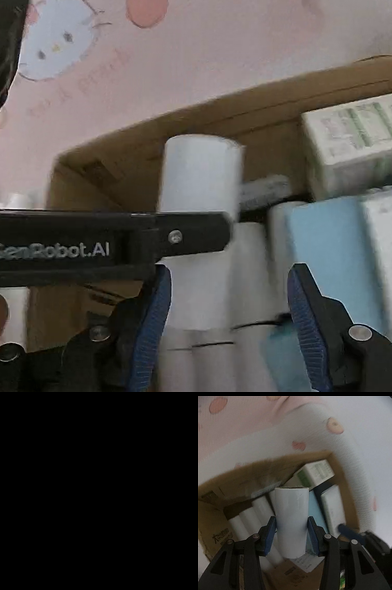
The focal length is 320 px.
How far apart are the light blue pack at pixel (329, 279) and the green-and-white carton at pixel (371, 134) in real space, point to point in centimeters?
About 9.4 cm.
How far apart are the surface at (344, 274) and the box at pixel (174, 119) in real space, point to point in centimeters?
About 15.0 cm.
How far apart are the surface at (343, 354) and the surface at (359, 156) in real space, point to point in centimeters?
About 13.4 cm.
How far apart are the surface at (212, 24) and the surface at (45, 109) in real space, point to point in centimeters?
About 33.3 cm.
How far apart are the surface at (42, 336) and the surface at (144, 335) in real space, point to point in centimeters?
About 13.8 cm.
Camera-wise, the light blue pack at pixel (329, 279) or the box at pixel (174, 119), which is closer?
I'd say the light blue pack.
